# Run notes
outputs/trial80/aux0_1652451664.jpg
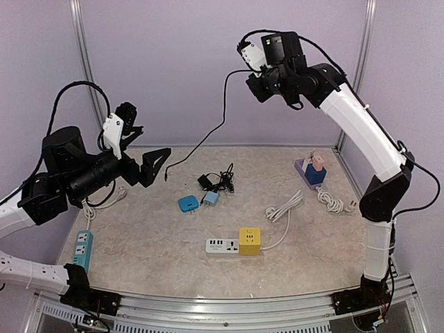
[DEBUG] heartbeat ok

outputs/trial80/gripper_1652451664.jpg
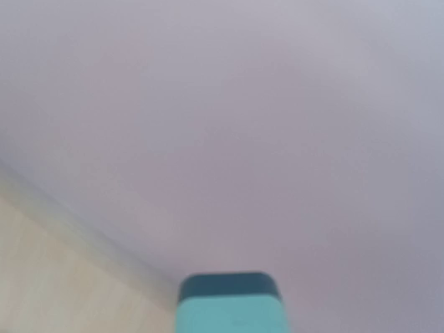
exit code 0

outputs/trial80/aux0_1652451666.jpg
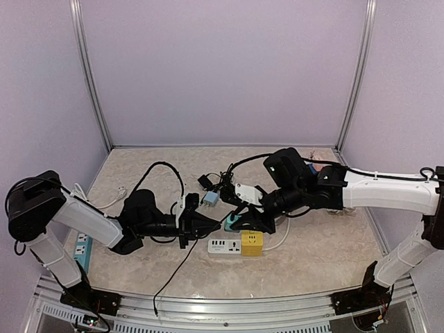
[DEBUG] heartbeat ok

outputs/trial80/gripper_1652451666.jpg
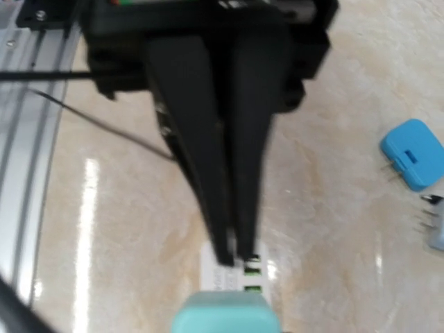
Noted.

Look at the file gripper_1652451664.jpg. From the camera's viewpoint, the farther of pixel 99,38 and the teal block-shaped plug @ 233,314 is pixel 99,38.
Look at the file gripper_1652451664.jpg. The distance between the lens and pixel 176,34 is 0.425 m.
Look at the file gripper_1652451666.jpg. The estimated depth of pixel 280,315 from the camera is 0.258 m.
